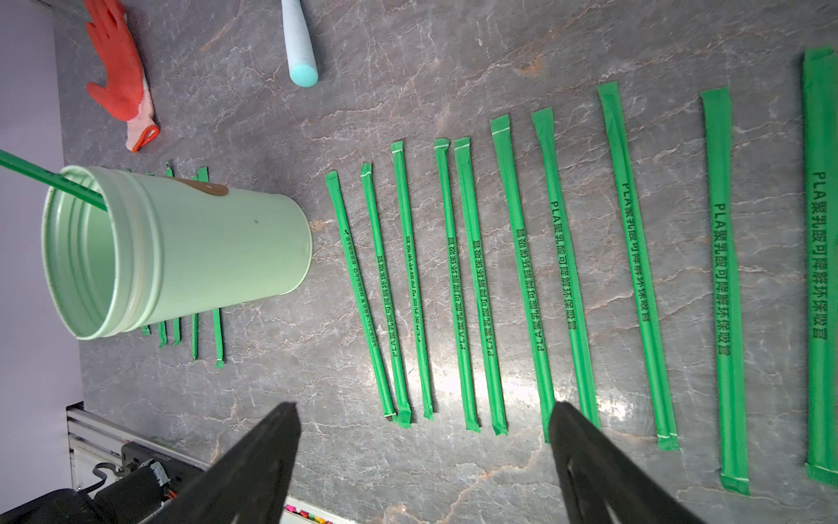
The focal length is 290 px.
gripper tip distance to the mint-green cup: 202 mm
